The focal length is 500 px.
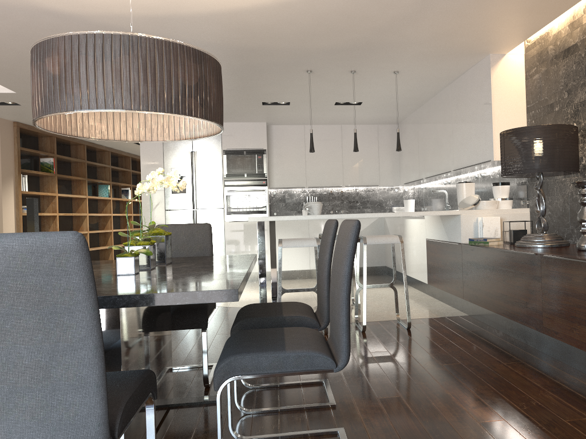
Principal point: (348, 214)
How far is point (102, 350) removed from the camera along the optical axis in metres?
1.27

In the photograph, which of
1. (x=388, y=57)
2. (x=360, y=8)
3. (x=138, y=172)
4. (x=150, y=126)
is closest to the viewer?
(x=150, y=126)

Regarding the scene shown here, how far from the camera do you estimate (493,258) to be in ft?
13.5

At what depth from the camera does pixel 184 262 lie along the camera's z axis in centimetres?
267

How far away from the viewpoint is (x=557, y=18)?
432 cm

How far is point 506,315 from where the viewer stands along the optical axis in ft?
12.8

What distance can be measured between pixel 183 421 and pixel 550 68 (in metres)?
4.00

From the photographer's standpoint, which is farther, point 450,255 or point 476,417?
point 450,255

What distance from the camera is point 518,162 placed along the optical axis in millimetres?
3881

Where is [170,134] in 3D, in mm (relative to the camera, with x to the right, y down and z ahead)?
(-899, -404, 2541)

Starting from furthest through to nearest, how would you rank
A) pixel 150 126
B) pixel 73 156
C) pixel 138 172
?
1. pixel 138 172
2. pixel 73 156
3. pixel 150 126

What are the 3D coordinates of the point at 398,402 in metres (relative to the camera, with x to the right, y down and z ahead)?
(0.26, 0.98, 2.62)

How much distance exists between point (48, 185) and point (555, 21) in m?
7.78

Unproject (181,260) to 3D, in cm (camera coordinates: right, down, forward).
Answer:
(-93, 26, 280)

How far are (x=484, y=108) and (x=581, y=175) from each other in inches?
51.4

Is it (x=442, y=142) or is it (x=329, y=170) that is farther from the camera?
(x=329, y=170)

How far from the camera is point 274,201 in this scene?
8.50 meters

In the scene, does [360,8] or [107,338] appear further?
[360,8]

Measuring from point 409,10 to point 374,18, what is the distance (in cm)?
29

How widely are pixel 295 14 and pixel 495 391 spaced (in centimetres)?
292

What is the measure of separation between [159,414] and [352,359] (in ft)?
4.50

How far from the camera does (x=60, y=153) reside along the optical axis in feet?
28.9

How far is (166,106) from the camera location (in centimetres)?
202
